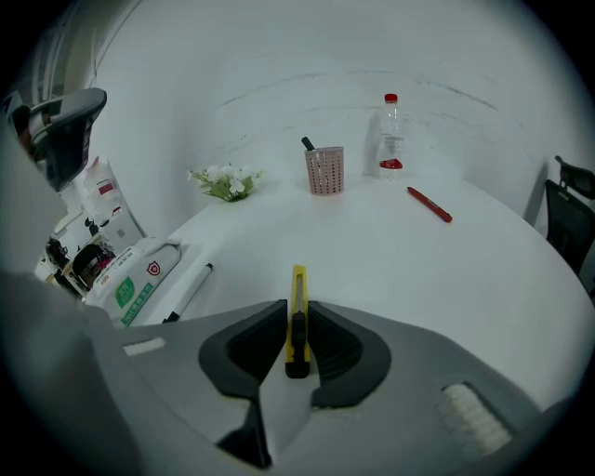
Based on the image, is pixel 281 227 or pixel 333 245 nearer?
pixel 333 245

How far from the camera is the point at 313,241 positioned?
0.181 meters

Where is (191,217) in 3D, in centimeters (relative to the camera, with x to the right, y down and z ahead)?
(-56.2, -9.7, 62.8)

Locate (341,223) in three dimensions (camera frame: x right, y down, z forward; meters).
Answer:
(0.065, -0.018, 0.204)

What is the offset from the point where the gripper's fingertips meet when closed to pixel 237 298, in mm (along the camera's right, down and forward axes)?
(-53, 10, 19)

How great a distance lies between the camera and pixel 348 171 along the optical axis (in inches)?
15.79

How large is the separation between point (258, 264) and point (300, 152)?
0.374 metres

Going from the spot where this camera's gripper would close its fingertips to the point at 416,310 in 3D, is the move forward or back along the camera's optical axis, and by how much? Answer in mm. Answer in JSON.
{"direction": "back", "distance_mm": 19}

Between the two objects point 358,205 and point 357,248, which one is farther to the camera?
point 358,205

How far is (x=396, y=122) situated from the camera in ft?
0.831

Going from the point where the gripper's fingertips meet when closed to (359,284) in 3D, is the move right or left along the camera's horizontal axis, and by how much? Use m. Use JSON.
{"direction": "right", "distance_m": 0.063}

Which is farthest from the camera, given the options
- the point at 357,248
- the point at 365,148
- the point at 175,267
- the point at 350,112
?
the point at 365,148

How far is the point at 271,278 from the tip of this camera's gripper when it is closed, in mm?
41

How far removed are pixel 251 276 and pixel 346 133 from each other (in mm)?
429

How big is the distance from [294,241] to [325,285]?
80 millimetres

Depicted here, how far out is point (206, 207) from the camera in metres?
0.399

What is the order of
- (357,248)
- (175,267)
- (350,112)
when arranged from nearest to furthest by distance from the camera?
(357,248) → (175,267) → (350,112)

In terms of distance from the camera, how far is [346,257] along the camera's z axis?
0.150m

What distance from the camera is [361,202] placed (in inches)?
9.84

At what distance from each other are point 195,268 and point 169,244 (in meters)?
0.067

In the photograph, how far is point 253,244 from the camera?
0.194 metres

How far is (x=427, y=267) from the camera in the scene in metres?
0.115

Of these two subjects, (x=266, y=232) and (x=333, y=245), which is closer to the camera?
(x=333, y=245)

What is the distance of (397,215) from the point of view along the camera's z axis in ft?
0.651

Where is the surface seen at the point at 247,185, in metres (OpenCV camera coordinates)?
(-0.135, -0.134, 0.352)

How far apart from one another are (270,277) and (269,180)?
403mm

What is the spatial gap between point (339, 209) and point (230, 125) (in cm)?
45.2
